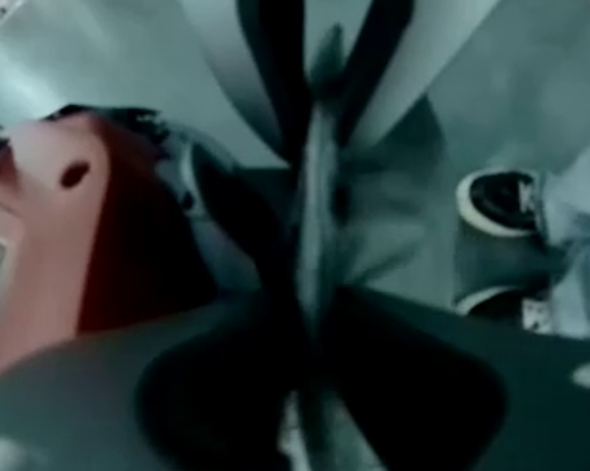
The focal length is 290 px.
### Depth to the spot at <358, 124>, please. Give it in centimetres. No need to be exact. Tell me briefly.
Looks like 10 centimeters.

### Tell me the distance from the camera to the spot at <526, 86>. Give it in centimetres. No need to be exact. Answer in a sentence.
I'd estimate 50 centimeters.

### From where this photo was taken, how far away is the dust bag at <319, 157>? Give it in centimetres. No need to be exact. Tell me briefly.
Roughly 11 centimeters.

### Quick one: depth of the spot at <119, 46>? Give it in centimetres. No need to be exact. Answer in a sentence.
I'd say 86 centimeters.

